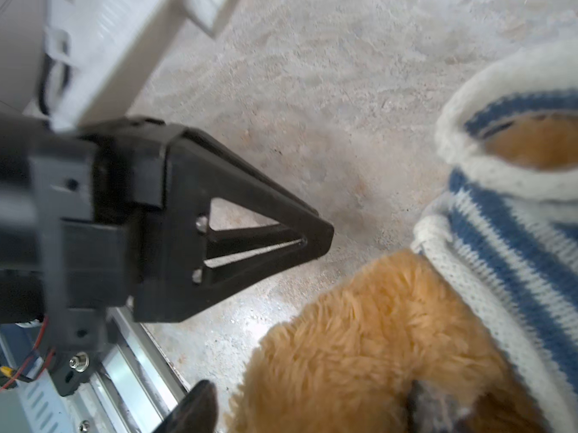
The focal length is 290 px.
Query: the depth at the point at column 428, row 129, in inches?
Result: 8.3in
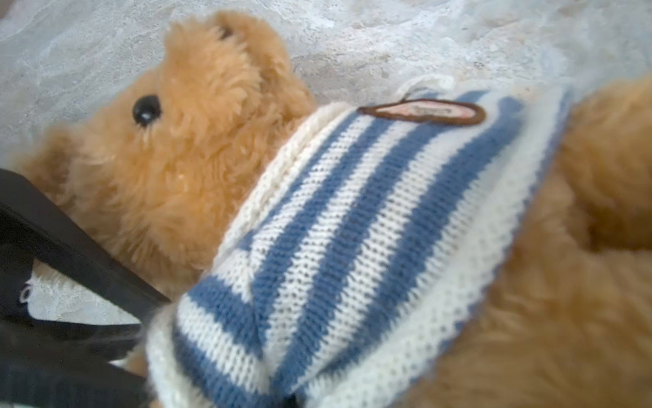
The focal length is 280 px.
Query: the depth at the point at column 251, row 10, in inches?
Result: 9.2in
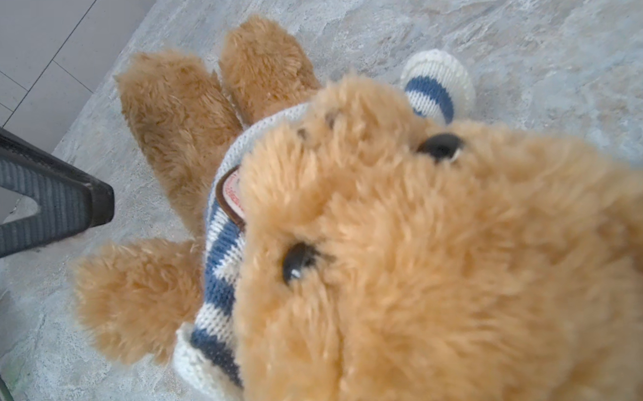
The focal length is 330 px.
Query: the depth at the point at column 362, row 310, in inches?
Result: 2.4in
